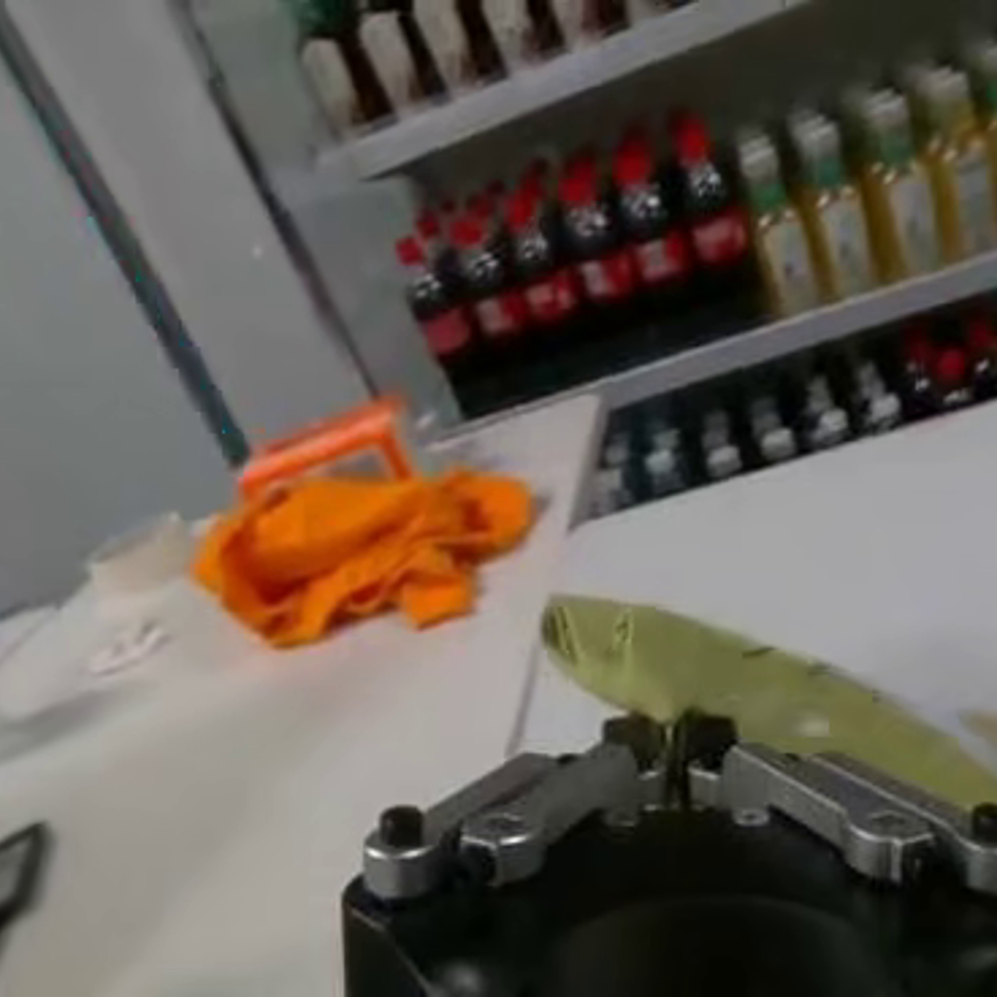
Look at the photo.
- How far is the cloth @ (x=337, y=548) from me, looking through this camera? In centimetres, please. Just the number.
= 66.1
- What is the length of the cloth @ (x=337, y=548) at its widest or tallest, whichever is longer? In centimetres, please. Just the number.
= 24.7
